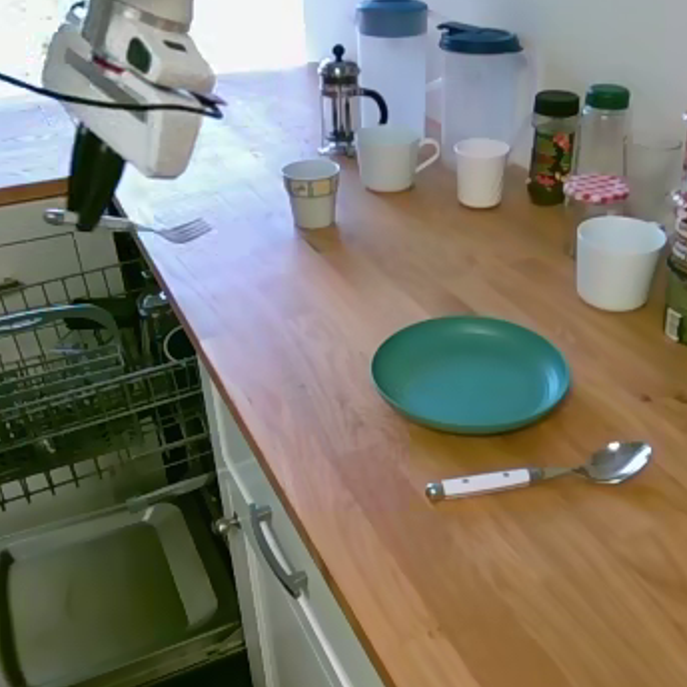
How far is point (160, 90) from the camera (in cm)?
65.4
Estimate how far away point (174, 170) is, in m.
0.694
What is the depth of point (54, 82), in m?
0.747
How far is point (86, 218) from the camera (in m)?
0.761
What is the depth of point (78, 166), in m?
0.748
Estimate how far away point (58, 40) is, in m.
0.738
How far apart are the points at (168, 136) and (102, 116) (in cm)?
8.6
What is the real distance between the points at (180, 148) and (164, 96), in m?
0.047
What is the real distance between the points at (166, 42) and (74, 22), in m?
0.128
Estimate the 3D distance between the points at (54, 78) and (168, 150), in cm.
17.2
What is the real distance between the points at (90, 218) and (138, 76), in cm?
16.9
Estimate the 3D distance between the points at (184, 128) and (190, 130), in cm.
0.7
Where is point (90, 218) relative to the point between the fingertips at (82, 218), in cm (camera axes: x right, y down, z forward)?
1.1, 0.1, -0.7
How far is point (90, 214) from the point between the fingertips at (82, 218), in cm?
1.7
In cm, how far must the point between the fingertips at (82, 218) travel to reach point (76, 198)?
2.1
